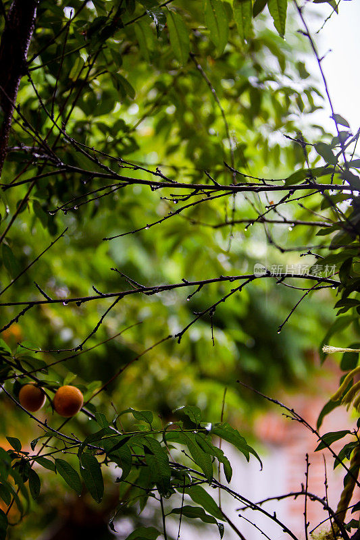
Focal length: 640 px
distant one of the small round fruit at pixel <67, 401>, the green leaf at pixel <158, 464> = the small round fruit
distant one of the surface at <205, 433>, the surface at <15, 55> = the surface at <15, 55>
distant one of the surface at <65, 397>, the surface at <70, 81> = the surface at <70, 81>
direct distance the small round fruit at pixel <67, 401>–the surface at <70, 81> = 0.49 metres
